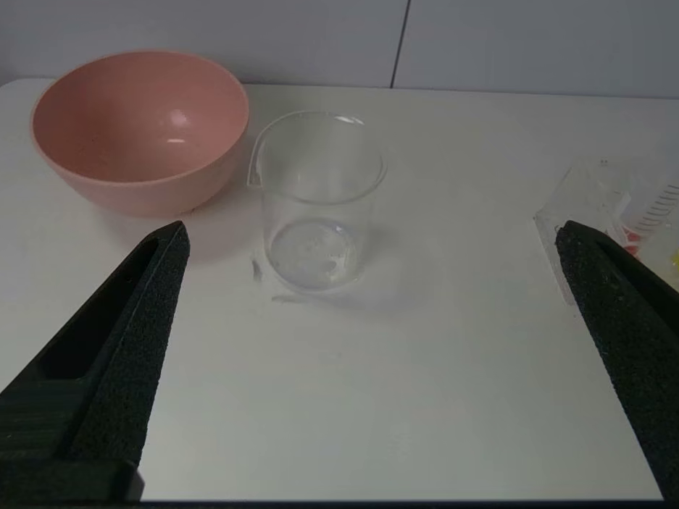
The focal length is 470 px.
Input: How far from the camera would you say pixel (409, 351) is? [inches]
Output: Around 13.0 inches.
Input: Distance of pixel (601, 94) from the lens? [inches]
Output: Around 20.6 inches.
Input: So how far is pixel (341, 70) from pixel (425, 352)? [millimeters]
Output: Around 300 millimeters.
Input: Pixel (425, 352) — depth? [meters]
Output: Around 0.331 meters.
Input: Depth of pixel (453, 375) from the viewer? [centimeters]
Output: Around 32.3 centimeters.
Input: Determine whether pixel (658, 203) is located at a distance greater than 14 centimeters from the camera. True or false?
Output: True.
